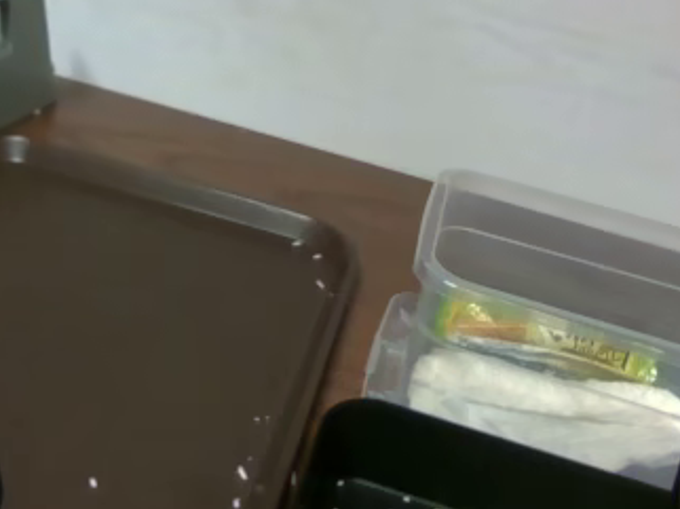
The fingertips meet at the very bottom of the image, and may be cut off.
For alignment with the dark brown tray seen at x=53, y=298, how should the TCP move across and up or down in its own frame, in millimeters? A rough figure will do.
151 millimeters to the left; 113 millimeters down.

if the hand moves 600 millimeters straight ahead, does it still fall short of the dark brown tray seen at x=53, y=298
No.

